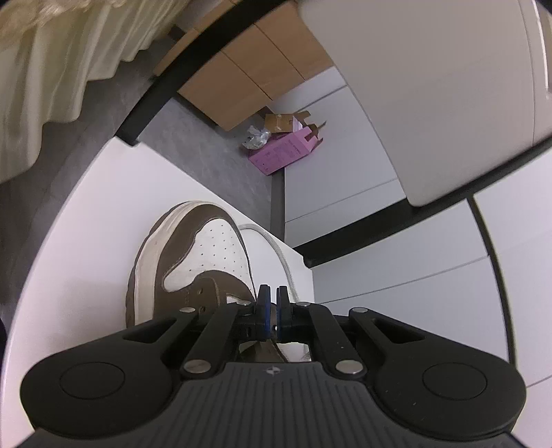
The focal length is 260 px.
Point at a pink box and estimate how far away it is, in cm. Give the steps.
Position in the image: (282, 150)
Edges: (253, 164), (308, 136)
Apparent size = √((308 - 253)² + (164 - 136)²) = 62 px
Real size ≈ 27.3 cm
Depth = focal length × real size / apparent size = 260 × 27.3 / 62 = 114.5 cm
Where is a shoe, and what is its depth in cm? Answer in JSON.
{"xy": [192, 260], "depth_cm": 15.9}
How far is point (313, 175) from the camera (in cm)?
103.4
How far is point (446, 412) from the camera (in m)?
0.036
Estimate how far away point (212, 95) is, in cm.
82.2
